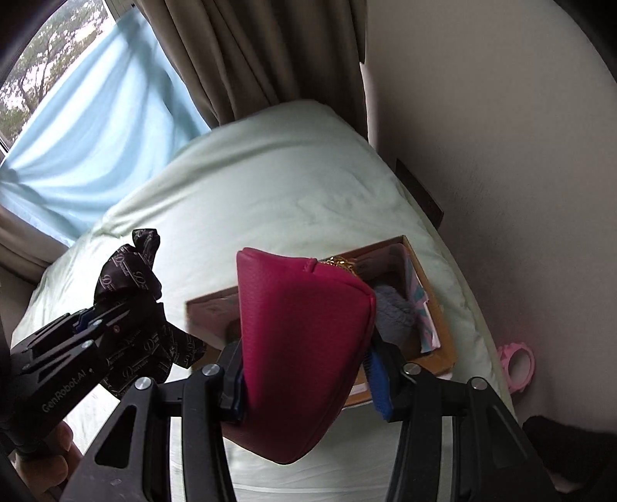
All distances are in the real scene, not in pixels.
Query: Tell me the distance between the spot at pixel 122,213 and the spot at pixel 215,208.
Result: around 14.9 inches
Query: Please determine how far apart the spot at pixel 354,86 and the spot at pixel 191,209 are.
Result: around 25.0 inches
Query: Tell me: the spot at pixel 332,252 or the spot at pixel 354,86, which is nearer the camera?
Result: the spot at pixel 332,252
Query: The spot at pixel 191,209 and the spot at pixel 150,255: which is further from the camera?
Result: the spot at pixel 191,209
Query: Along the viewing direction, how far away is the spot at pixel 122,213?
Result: around 22.0 inches
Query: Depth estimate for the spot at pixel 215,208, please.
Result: around 19.6 inches
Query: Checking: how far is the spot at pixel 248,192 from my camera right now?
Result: around 19.4 inches
